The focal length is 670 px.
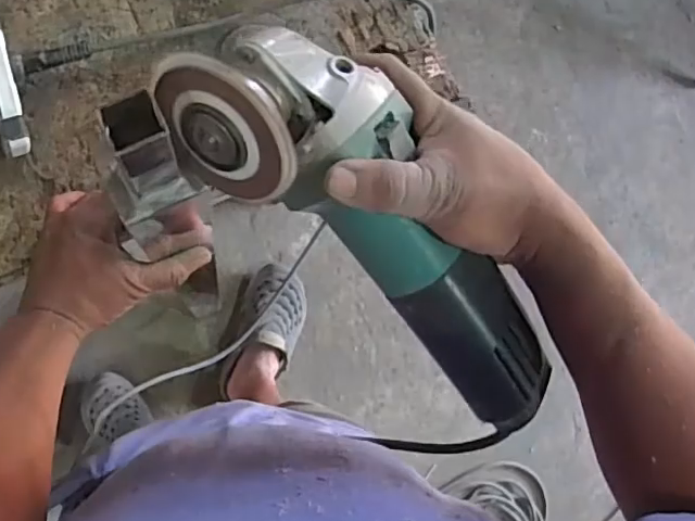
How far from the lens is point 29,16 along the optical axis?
0.516 meters

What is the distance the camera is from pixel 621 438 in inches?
13.75

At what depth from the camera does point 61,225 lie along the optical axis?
44.5cm

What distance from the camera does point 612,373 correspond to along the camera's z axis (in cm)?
34.1

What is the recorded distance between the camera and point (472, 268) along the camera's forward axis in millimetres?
359

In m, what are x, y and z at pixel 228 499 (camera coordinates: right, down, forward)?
(-0.057, 0.119, 0.316)

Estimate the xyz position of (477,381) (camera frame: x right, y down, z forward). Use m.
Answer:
(0.075, 0.066, 0.373)

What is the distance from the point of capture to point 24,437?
36.1 centimetres

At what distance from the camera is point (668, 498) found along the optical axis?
0.331m

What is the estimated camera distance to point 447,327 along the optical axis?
361 mm

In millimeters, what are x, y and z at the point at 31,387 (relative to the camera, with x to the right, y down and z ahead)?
(-199, 79, 386)

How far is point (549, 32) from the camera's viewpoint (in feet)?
5.219
